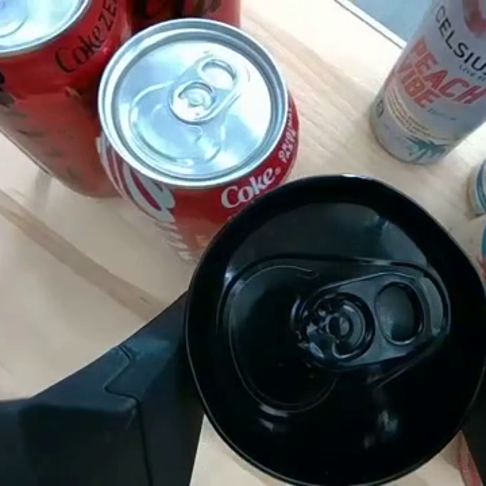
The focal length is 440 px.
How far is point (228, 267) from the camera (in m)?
0.08
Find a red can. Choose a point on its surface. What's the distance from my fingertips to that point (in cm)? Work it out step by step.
Where the fingertips would meet: pixel (337, 317), depth: about 10.9 cm
Red can: pixel (196, 103), depth: about 12.7 cm
Ahead = object depth - fingertip depth = 12.7 - 10.9 = 1.8 cm
Right of the fingertips: about -3.9 cm
Down from the fingertips: about -5.9 cm
Distance = sqrt(ahead^2 + right^2 + down^2) = sqrt(1.8^2 + (-3.9)^2 + (-5.9)^2) = 7.3 cm
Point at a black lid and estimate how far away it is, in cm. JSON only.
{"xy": [338, 315], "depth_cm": 7.9}
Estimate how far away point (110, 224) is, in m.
0.28
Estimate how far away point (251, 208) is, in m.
0.08
